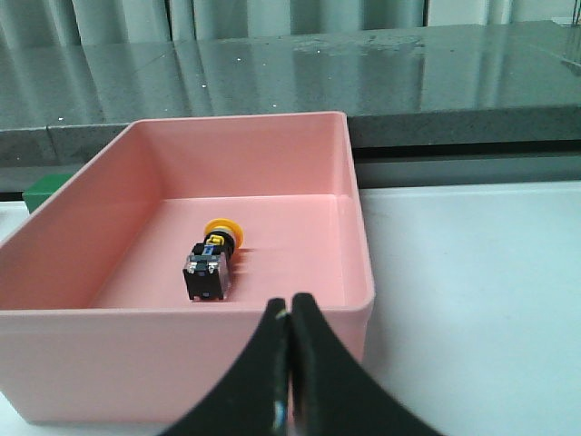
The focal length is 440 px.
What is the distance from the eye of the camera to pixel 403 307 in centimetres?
35.8

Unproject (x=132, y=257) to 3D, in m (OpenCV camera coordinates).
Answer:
(-0.155, 0.047, 0.430)

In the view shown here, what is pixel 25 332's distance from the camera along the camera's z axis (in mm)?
239

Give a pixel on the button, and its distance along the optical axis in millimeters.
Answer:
(211, 260), 360 millimeters

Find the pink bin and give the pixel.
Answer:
[359,273]

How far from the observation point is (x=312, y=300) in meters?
0.110

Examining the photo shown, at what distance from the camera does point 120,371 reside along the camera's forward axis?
0.828 ft

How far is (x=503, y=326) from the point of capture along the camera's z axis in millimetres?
333

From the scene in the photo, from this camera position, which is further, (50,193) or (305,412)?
(50,193)

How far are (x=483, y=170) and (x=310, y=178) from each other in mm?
203

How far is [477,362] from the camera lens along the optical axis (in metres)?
0.305

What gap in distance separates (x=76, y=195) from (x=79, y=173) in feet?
0.073

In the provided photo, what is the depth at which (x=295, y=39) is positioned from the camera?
97.5 cm

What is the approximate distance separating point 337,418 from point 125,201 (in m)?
0.426

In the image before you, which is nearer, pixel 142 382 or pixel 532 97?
pixel 142 382

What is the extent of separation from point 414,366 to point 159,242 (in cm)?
27.2

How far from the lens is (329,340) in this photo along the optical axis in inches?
3.52

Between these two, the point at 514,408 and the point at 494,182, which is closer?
the point at 514,408

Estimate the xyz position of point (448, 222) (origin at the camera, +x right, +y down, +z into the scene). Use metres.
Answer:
(0.160, 0.015, 0.462)
